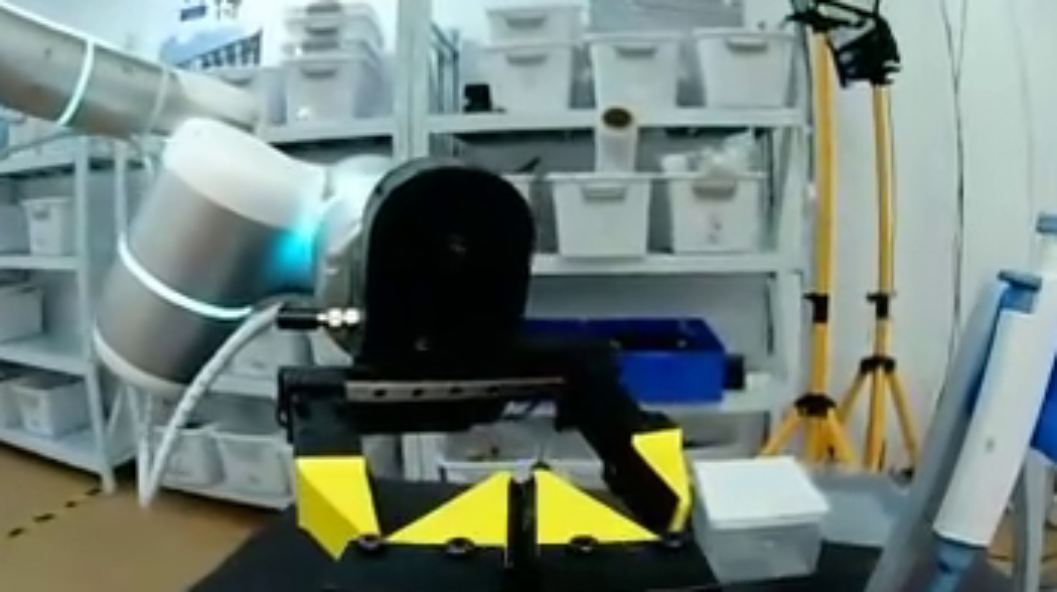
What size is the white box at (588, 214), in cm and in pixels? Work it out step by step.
Actual span: about 24.9 cm
Edge pixels: (557, 214), (647, 214)
Span in the image = 647 - 557 = 90 px
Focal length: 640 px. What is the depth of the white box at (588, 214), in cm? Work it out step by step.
Distance from the camera = focal length * actual span / span in the image = 640 * 24.9 / 90 = 177.1 cm
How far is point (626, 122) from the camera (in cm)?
163.5
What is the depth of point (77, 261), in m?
2.018
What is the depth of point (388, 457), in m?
2.055
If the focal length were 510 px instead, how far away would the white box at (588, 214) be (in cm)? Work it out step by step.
Distance from the camera = focal length * actual span / span in the image = 510 * 24.9 / 90 = 141.1 cm
